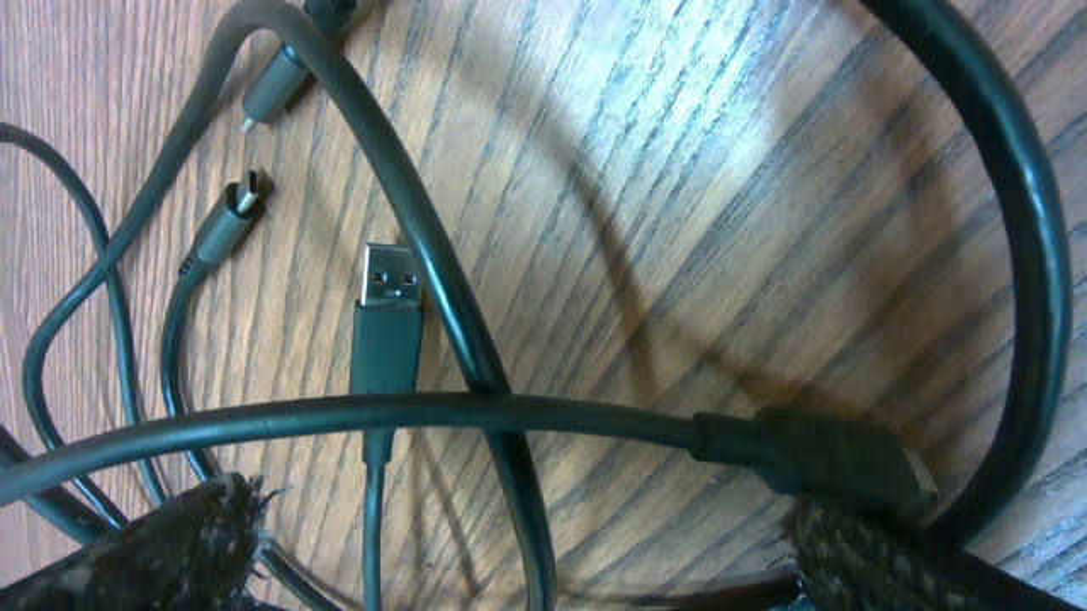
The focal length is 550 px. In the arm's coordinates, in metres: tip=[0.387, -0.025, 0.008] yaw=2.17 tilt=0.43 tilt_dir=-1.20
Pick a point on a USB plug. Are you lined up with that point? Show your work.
USB plug: at (389, 284)
Spot straight below the gripper: (584, 437)
Gap right in the picture: about -0.043 m
Gap up in the picture: about 0.029 m
Picture right, in the arm's axes = (cos(yaw), sin(yaw)) = (cos(2.17), sin(2.17)) = (-0.564, 0.826)
Picture up, in the arm's axes = (-sin(yaw), cos(yaw)) = (-0.826, -0.564)
Move = gap right * picture right + gap up * picture up = -0.043 * (-0.564, 0.826) + 0.029 * (-0.826, -0.564) = (0.000, -0.052) m
Goal = tip + move = (0.387, -0.025) + (0.000, -0.052) = (0.387, -0.077) m
Length of the move = sqrt(0.000^2 + (-0.052)^2) = 0.052 m
Lined up (within 0.02 m)? 0.052 >= 0.02, so no
